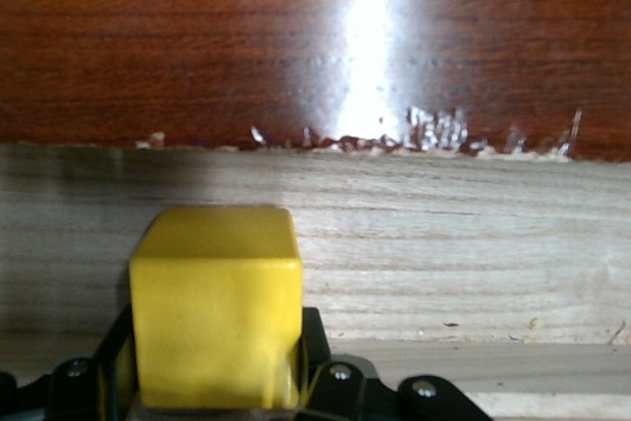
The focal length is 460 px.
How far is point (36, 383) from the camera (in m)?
0.117
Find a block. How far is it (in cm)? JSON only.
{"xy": [216, 270], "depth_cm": 13.1}
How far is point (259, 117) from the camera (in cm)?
9.6
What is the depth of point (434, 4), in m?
0.098
